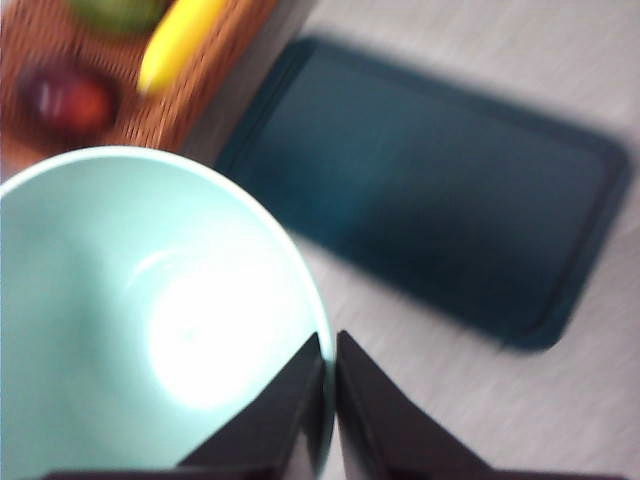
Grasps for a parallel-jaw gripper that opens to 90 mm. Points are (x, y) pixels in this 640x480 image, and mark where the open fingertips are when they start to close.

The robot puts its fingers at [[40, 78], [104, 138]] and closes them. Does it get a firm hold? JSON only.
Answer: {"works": true}

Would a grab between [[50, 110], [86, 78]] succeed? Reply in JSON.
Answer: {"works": false, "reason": "too_narrow"}

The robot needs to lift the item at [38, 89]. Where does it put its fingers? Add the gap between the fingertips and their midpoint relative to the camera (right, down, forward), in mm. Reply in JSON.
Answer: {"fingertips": [[41, 145], [107, 57]], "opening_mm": 85, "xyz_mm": [-195, -106, 349]}

